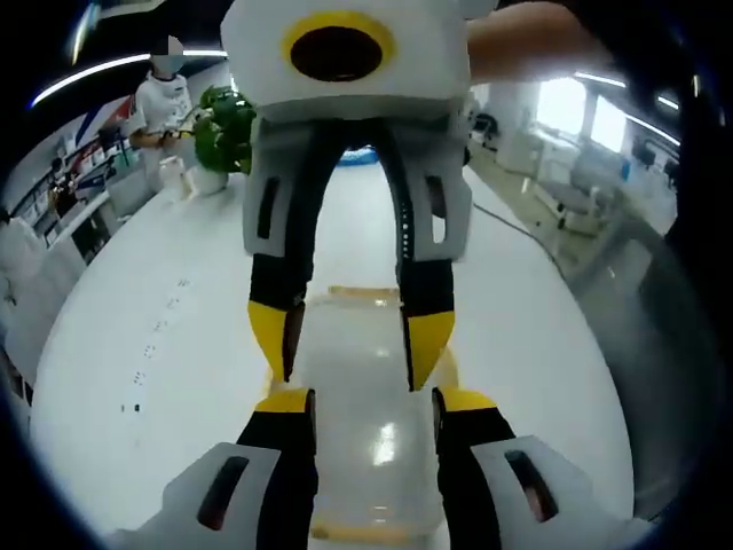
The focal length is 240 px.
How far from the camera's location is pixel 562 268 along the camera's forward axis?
1.067ft

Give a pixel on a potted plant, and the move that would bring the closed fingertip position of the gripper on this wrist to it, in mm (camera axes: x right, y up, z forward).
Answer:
[223, 132], offset (-314, 351, 250)

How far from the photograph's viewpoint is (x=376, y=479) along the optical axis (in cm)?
14.1

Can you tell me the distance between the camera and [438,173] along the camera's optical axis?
0.09 m

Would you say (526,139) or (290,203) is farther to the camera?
(526,139)

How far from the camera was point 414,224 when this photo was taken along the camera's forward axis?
0.10 m

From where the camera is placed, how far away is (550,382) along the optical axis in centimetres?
19.1

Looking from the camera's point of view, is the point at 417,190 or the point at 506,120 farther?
the point at 506,120

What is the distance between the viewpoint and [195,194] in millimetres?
551

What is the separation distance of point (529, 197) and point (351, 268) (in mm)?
2724

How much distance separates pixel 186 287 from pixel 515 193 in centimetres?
287.6

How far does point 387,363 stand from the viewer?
221 millimetres

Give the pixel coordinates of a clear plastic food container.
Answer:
(355,378)

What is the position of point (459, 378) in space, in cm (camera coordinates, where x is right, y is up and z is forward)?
(8.2, -9.9, 20.7)

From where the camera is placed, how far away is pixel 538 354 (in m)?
0.22

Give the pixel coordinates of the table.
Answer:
(138, 344)

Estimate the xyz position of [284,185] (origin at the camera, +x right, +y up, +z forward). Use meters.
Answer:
(-0.037, 0.037, 0.091)

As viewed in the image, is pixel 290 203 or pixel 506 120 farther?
pixel 506 120

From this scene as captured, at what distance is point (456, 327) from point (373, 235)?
19.3cm

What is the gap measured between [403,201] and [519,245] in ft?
1.18
